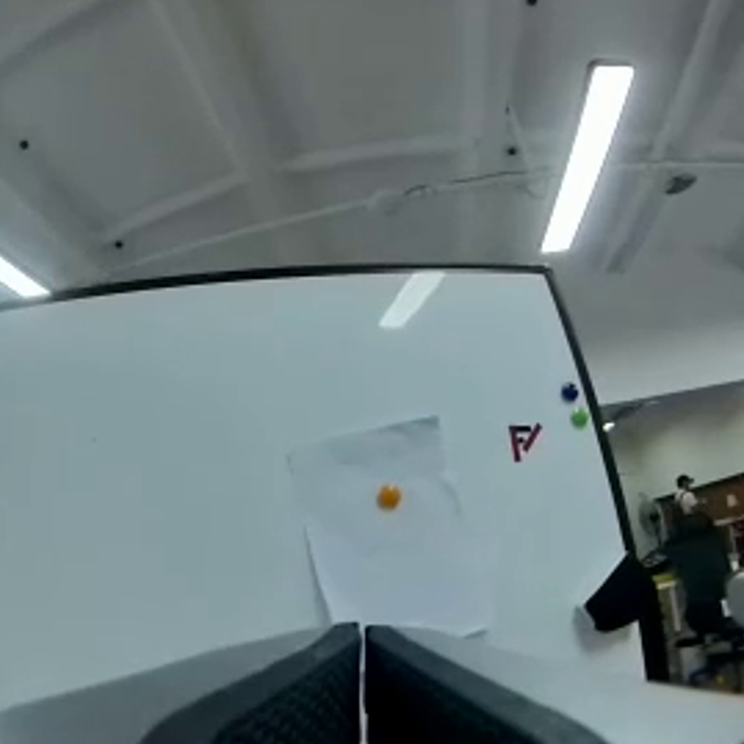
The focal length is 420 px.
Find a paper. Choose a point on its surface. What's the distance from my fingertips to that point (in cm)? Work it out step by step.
Where the fingertips would meet: pixel (392, 611), depth ≈ 11.0 cm
Paper: pixel (383, 529), depth ≈ 55.7 cm
Forward = object depth − fingertip depth = 55.7 − 11.0 = 44.7 cm
Right of the fingertips ≈ 1.9 cm
Down from the fingertips ≈ 9.7 cm
Distance = √(forward² + right² + down²) = √(44.7² + 1.9² + 9.7²) = 45.8 cm
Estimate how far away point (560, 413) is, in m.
0.65
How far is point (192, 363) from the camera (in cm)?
60.9
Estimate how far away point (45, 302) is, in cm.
62.0
